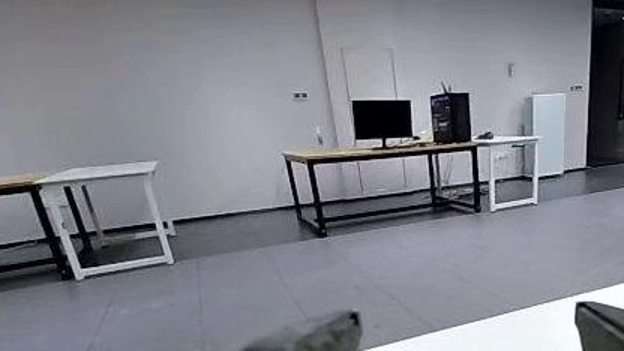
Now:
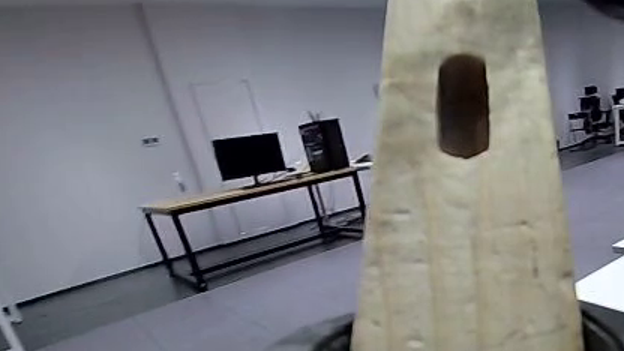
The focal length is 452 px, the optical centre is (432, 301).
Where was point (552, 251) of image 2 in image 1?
moved
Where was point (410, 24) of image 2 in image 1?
moved
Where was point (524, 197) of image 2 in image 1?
moved
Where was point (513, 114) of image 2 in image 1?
moved
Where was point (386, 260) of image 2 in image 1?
moved
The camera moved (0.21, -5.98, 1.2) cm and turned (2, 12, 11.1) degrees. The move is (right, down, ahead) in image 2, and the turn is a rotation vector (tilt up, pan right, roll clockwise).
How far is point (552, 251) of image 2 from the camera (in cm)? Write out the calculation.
Same point in image 1: it moved, so can't triangulate
Estimated depth ≈ 7.7 cm
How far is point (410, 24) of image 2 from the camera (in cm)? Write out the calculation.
Same point in image 1: it moved, so can't triangulate
Estimated depth ≈ 9.0 cm
